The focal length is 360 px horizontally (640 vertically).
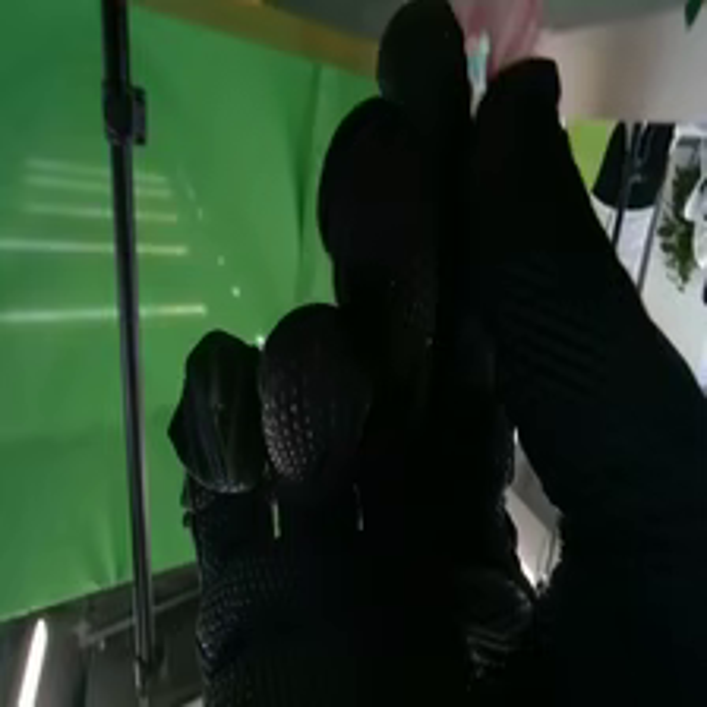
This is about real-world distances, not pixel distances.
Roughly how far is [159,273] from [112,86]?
83.9 cm

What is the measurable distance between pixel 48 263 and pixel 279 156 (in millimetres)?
672

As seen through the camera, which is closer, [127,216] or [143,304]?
[127,216]

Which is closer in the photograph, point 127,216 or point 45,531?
point 127,216

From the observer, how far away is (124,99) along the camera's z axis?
332 millimetres

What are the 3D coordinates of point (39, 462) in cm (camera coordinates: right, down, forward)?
(-94.3, 18.6, 104.9)

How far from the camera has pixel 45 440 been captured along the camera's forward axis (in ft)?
3.432

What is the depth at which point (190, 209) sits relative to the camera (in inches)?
42.94

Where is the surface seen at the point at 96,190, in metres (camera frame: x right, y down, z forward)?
(-0.731, -0.252, 0.990)

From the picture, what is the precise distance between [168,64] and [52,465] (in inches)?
29.86

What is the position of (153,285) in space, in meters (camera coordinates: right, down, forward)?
(-0.619, -0.112, 1.076)

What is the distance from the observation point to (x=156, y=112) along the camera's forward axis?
0.999 metres

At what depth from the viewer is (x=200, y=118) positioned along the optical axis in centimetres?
105.7

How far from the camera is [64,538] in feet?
3.665

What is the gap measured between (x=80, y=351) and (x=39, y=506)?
0.300 meters

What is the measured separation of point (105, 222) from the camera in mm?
1014

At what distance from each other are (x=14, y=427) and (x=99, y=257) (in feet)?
1.175

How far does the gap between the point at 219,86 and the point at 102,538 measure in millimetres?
914

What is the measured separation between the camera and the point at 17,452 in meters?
1.020

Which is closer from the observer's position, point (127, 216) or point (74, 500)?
point (127, 216)

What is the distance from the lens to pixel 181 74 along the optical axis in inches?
39.90
